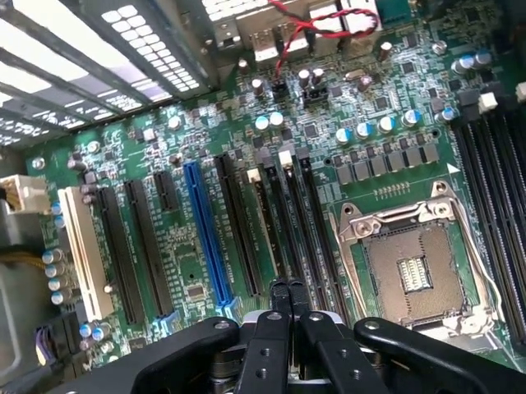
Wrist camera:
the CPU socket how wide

1.9 in

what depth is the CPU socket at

7.7 in

